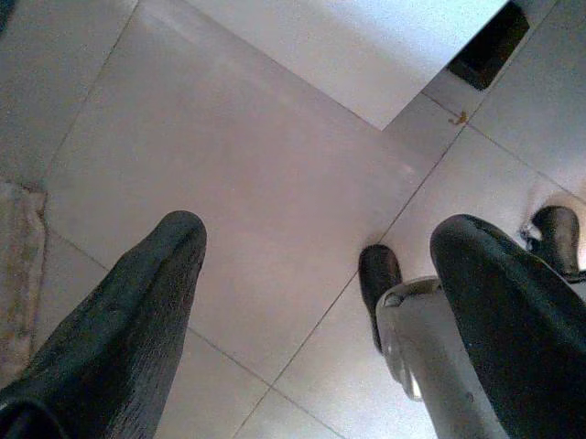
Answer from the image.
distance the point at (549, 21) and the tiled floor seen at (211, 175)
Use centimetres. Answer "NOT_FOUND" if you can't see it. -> It comes to 59.0 cm.
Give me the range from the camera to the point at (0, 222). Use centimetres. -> It's about 69.7 cm away.
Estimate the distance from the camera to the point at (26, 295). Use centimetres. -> Close to 71.3 cm.
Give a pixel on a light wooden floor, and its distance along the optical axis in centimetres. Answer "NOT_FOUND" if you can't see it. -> NOT_FOUND
